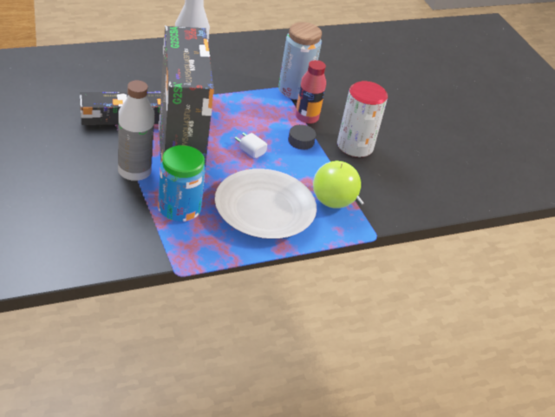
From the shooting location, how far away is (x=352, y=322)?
2374 mm

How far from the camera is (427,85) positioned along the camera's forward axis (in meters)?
1.73

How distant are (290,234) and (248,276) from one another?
1.14 metres

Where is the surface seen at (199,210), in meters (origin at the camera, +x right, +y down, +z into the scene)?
(-0.122, 0.003, 1.352)

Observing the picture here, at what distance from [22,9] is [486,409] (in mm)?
1716

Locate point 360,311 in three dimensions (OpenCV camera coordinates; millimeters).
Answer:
(231, 287, 2408)

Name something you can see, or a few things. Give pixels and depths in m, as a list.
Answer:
- plug [252,145]: 1.471 m
- box [186,89]: 1.256 m

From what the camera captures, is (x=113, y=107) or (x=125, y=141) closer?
(x=125, y=141)

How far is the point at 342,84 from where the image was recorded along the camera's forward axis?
1.69 meters

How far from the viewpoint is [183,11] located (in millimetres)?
1481

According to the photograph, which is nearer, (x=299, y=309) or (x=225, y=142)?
(x=225, y=142)

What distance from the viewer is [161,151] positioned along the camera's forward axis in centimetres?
140.7

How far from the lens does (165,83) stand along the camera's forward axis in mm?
1337

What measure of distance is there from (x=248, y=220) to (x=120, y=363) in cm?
95.4

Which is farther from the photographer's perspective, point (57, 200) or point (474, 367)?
point (474, 367)

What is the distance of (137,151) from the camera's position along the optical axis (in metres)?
1.36

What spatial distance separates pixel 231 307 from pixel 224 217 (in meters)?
1.05

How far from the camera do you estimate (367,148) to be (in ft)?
4.97
